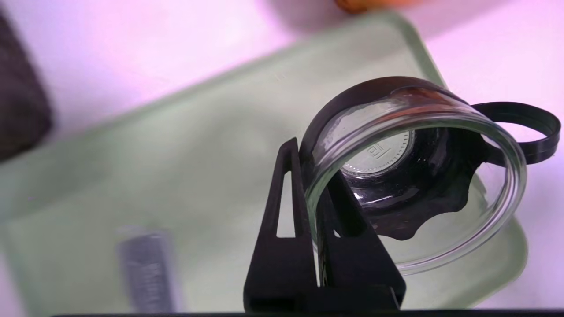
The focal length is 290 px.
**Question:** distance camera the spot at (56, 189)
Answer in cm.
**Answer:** 22.4 centimetres.

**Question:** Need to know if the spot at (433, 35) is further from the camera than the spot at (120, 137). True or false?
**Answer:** True.

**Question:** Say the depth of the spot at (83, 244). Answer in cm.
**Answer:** 22.1 centimetres.

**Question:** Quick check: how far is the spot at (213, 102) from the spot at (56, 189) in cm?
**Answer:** 14.3 centimetres.

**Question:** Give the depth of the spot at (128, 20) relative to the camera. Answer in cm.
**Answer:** 25.3 centimetres.

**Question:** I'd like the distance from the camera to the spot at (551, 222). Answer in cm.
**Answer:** 26.0 centimetres.

